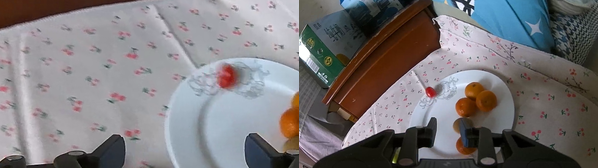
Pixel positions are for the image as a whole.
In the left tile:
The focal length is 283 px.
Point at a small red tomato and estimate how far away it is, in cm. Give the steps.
Location: (227, 75)
Endpoints: (228, 63), (228, 89)
Span in pixels = 89 − 63 = 26 px
True span ≈ 2.9 cm
Depth = focal length × true span ÷ span in pixels = 283 × 2.9 ÷ 26 = 31.6 cm
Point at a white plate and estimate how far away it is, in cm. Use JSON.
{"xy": [224, 132], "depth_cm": 27.0}
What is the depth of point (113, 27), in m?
0.36
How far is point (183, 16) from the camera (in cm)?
40.3
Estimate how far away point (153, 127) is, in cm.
26.9
